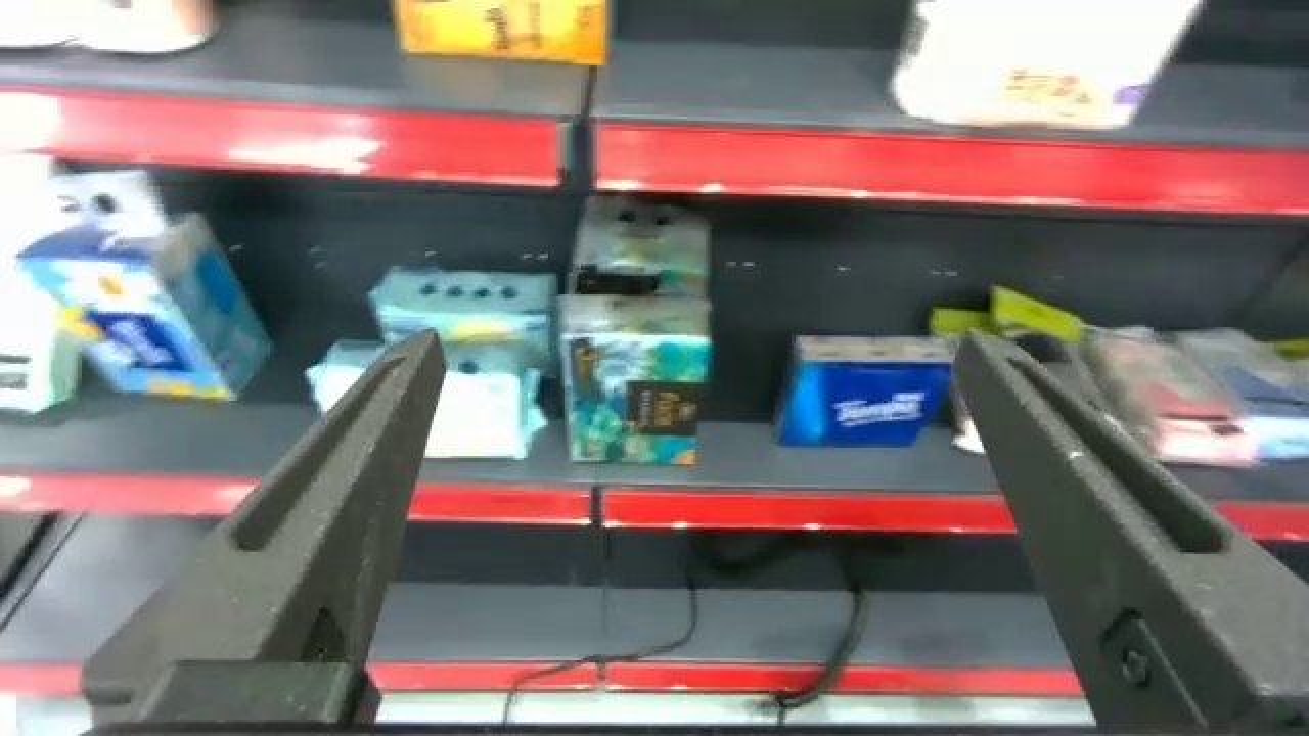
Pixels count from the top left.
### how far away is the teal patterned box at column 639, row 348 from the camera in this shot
~61.1 cm

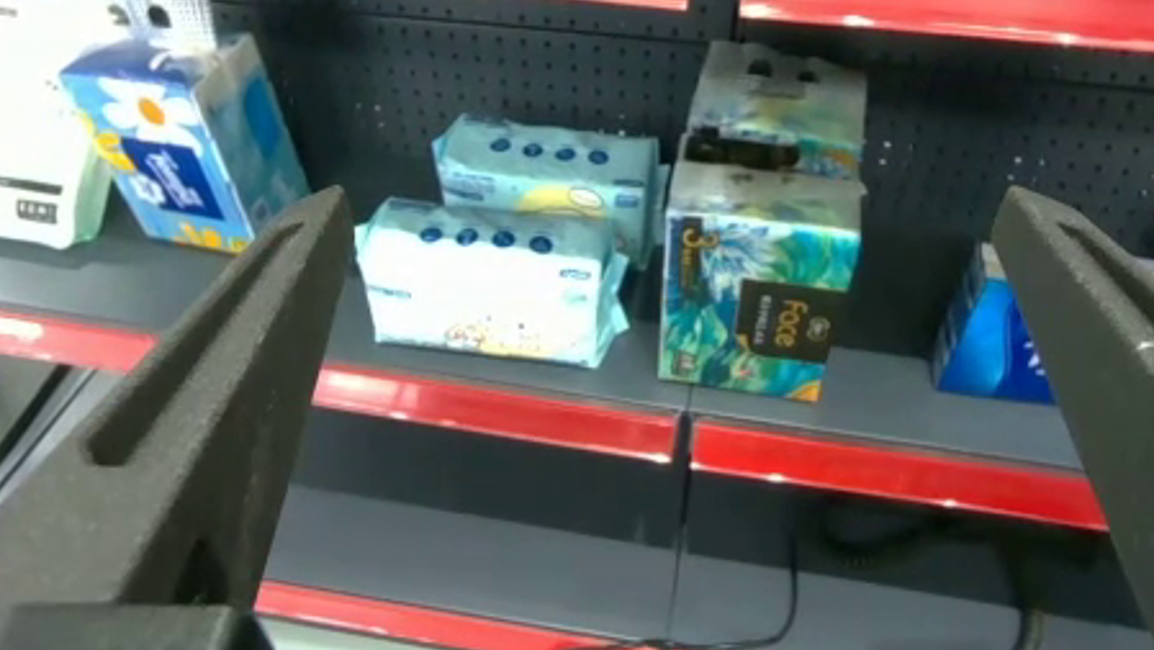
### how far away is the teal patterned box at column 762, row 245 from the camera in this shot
~58.8 cm

